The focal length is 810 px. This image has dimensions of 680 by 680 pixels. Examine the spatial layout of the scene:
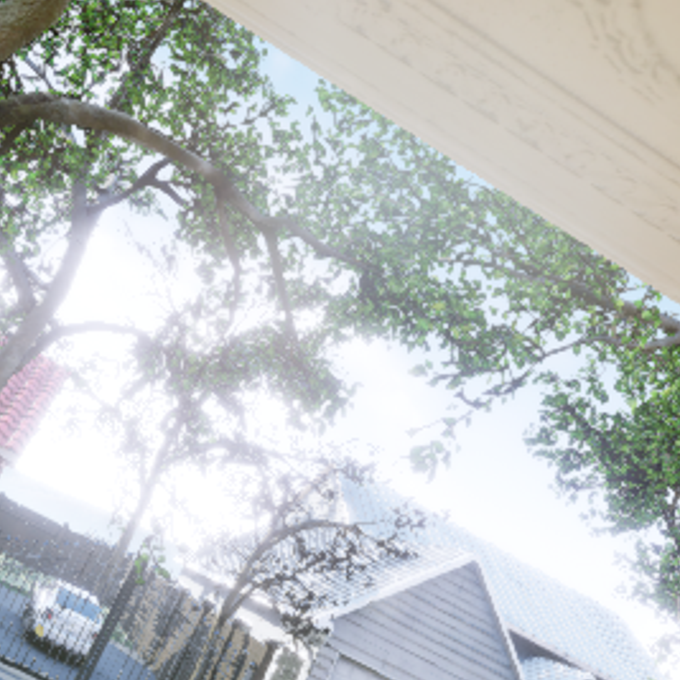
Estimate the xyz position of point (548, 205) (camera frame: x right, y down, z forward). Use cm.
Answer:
(27, -18, 106)

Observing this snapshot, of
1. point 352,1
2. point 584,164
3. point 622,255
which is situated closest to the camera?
point 352,1

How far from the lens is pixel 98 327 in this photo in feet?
56.7

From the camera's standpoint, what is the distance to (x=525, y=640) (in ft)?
105

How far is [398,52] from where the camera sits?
90cm

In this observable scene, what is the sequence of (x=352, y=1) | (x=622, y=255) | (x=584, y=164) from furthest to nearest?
(x=622, y=255), (x=584, y=164), (x=352, y=1)

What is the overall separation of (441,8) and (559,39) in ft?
0.40

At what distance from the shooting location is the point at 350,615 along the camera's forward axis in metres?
21.4

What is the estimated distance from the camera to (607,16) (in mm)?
739

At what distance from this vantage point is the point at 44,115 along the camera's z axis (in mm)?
7308

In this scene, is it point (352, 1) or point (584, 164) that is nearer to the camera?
point (352, 1)

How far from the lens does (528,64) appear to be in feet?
2.75

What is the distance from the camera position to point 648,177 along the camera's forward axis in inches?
36.5

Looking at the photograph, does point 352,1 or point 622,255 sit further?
point 622,255

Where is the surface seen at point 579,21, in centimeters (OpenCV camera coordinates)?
(23, -31, 76)

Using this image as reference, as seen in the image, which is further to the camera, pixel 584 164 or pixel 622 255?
pixel 622 255

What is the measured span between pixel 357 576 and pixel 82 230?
1276 cm

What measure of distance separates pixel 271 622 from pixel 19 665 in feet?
30.1

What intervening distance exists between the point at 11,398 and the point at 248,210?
1701cm

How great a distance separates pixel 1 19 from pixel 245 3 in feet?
22.1

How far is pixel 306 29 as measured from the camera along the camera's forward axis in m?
0.93

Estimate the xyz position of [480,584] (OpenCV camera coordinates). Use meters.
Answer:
(3.65, 6.33, 22.87)

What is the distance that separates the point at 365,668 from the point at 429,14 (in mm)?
22279
